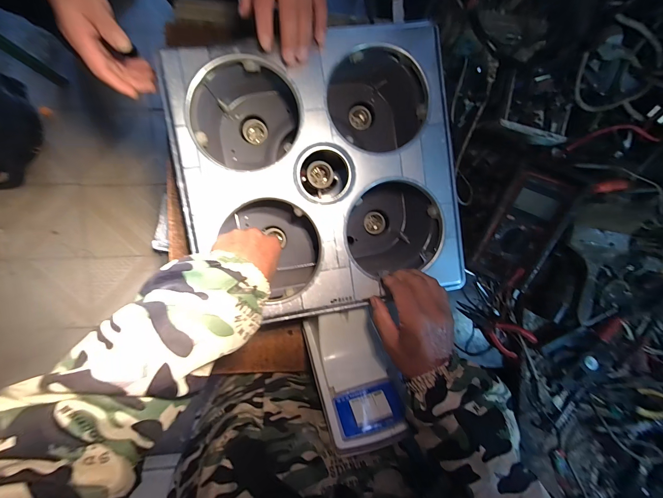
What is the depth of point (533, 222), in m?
0.504
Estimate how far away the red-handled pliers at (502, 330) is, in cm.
58.3
